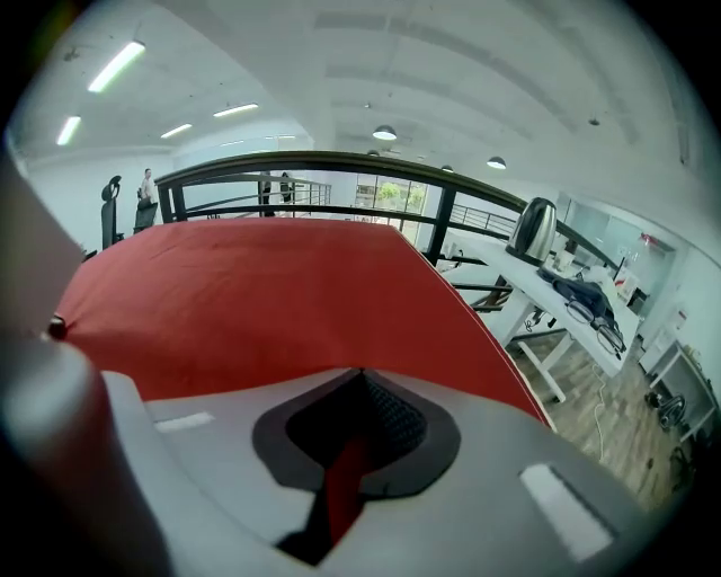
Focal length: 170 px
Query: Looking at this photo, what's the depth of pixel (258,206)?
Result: 67.7 centimeters
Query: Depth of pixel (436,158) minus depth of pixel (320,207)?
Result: 449.2 centimeters
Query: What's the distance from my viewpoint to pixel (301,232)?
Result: 43.0 centimeters
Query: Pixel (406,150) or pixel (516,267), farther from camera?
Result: pixel (406,150)
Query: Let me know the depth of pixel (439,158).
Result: 517.9 centimeters
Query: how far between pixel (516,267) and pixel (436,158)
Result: 714.6 centimeters
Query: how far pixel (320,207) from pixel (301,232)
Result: 34.8 centimeters
